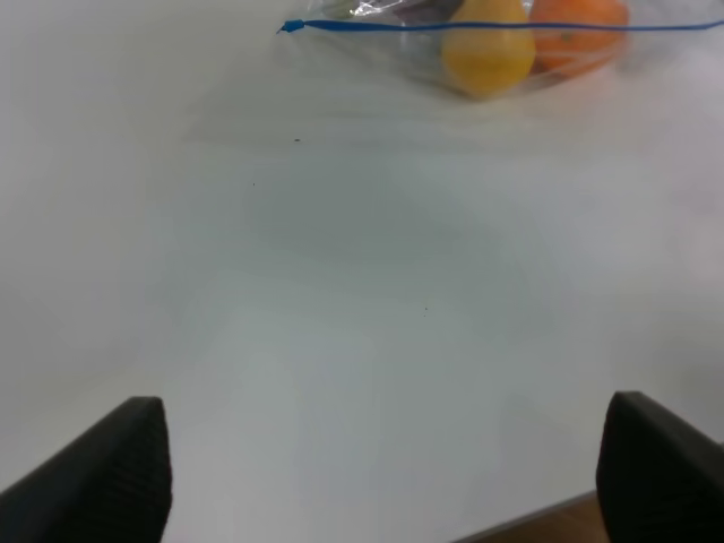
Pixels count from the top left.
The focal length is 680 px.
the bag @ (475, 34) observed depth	18.4 inches
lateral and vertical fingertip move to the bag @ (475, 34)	right by 2.8 inches, up by 1.7 inches
